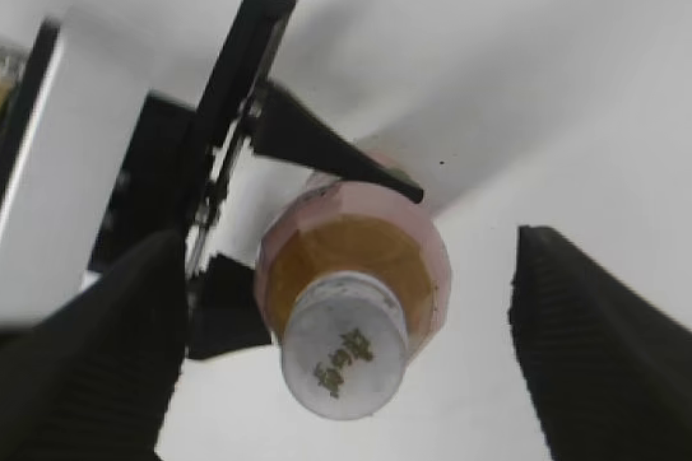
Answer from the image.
fingertips to the cap located at (x=343, y=359) - 2.3 cm.
